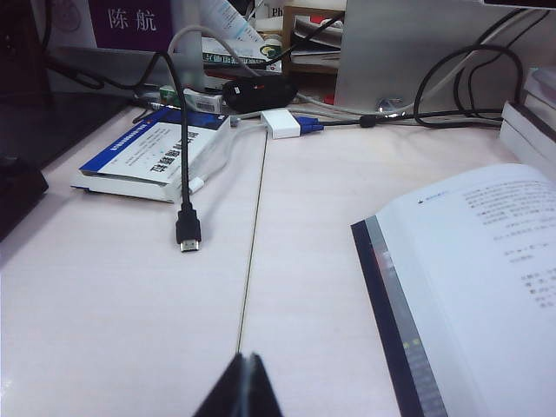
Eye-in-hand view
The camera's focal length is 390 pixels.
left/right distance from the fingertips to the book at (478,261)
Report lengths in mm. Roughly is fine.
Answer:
right 137 millimetres
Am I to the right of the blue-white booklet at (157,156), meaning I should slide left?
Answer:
yes
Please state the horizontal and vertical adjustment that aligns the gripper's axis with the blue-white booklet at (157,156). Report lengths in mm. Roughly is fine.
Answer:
left 125 millimetres, then down 69 millimetres
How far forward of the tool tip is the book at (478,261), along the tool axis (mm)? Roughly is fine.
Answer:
roughly 153 millimetres
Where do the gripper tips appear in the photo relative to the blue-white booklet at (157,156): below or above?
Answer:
below
